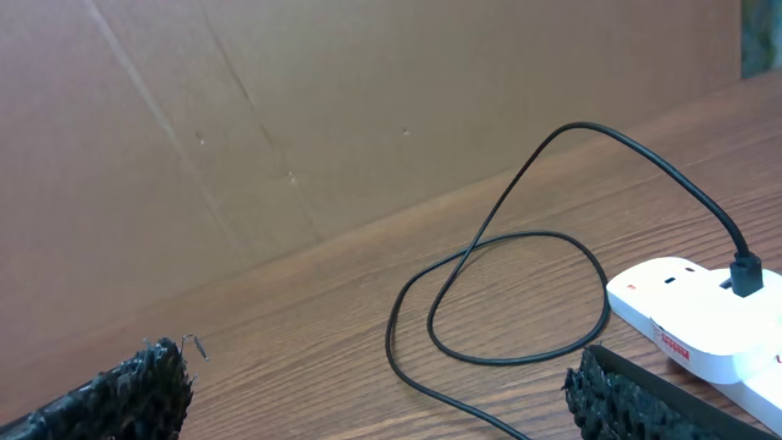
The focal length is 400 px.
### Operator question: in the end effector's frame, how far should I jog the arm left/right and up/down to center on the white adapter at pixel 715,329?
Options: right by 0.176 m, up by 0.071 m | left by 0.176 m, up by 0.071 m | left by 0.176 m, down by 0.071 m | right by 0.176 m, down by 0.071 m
right by 0.176 m, down by 0.071 m

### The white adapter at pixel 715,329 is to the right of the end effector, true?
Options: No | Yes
Yes

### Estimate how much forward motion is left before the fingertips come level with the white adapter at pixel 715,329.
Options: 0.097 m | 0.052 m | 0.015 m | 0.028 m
0.097 m

